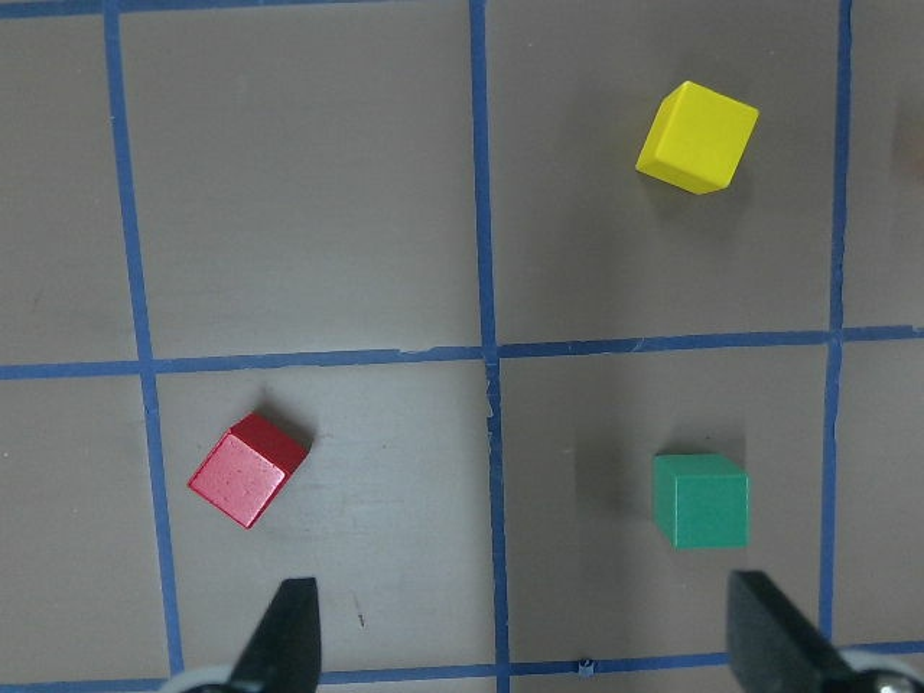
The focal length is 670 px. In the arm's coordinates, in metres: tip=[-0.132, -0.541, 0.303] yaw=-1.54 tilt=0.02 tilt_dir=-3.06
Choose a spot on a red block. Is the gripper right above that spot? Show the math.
Red block: pixel (254, 458)
Where the gripper would land: (483, 372)
Error right in the picture ≈ -0.150 m
Error up in the picture ≈ -0.047 m
Picture right, in the arm's axes = (cos(yaw), sin(yaw)) = (cos(-1.54), sin(-1.54)) = (0.031, -1.000)
Picture up, in the arm's axes = (-sin(yaw), cos(yaw)) = (1.000, 0.031)
Move = error right × picture right + error up × picture up = -0.150 × (0.031, -1.000) + (-0.047) × (1.000, 0.031) = (-0.052, 0.149) m
Goal = tip + move = (-0.132, -0.541) + (-0.052, 0.149) = (-0.184, -0.392) m
Distance to move = √((-0.052)² + 0.149²) = 0.158 m
Lined up (within 0.02 m)? 0.158 ≥ 0.02, so no
